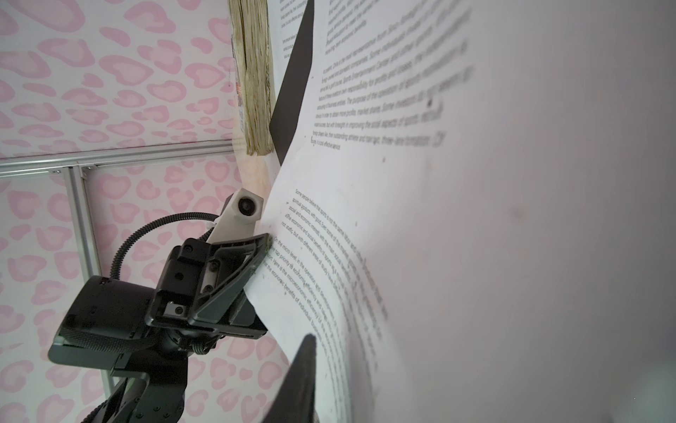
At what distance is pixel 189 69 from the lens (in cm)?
48.2

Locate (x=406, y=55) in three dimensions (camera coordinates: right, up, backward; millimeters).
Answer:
(28, 58, -94)

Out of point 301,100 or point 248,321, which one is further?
point 301,100

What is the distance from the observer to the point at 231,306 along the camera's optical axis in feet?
0.667

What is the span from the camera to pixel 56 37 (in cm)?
36.2

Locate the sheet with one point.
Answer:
(402, 219)

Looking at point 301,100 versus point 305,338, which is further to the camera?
point 301,100

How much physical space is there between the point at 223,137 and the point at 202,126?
0.279ft

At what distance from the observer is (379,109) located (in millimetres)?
111

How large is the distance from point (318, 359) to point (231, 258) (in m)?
0.120

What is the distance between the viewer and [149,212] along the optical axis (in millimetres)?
680

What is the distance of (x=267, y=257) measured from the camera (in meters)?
0.186

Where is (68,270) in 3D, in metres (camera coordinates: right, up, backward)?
(-0.662, -0.134, -0.584)

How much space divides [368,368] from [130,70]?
24.35 inches

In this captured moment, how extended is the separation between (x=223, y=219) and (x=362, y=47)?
211mm

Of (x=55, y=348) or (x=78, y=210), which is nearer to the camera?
(x=55, y=348)

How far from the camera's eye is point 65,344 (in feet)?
0.650

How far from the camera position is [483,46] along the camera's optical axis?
65 millimetres
